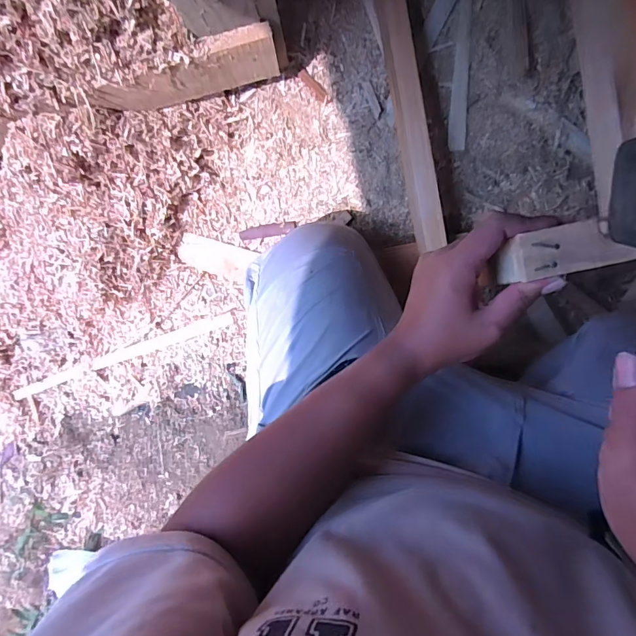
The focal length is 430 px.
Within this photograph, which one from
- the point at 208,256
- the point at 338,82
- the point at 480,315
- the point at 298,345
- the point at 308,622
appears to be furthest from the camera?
the point at 208,256

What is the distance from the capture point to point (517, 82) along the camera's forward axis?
0.665 m

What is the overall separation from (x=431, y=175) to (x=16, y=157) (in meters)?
0.584

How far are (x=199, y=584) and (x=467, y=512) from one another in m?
0.193

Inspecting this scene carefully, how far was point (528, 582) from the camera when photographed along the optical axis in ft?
0.863

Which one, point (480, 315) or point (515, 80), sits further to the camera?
point (515, 80)

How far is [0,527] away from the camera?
3.341 ft

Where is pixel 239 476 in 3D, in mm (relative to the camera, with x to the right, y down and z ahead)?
(-60, 122, 334)

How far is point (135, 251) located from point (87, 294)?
110mm

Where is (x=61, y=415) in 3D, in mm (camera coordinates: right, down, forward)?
(-569, 215, 962)

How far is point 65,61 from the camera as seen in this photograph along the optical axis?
503 mm

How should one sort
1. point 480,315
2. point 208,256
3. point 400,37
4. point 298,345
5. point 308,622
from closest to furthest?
1. point 308,622
2. point 480,315
3. point 298,345
4. point 400,37
5. point 208,256

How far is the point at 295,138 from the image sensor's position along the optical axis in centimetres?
69.6

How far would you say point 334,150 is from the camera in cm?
70.2

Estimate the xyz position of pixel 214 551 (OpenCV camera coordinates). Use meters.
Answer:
(-0.069, 0.157, 0.292)

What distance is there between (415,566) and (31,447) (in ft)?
3.344

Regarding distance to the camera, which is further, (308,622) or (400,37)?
(400,37)

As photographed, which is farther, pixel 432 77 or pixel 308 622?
pixel 432 77

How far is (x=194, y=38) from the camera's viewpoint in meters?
0.529

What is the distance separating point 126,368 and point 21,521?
1.584ft

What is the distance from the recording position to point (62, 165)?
0.606 metres

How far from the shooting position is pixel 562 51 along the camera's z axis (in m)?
0.658

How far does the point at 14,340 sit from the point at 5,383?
0.409 ft
